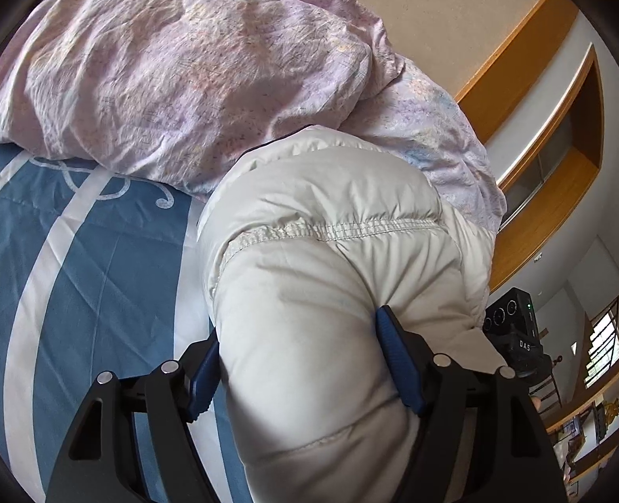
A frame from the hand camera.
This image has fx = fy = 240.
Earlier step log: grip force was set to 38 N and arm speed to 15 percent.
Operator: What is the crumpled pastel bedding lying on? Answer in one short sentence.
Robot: It is lying on the blue sheet with white stripes.
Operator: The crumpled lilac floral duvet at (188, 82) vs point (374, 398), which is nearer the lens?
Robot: point (374, 398)
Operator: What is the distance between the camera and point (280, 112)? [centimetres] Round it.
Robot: 23
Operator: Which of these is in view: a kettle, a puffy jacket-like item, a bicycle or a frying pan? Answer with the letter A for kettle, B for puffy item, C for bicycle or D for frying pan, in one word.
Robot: B
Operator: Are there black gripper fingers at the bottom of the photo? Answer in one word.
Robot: Yes
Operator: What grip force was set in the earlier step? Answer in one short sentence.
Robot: The grip force was set to 38 N.
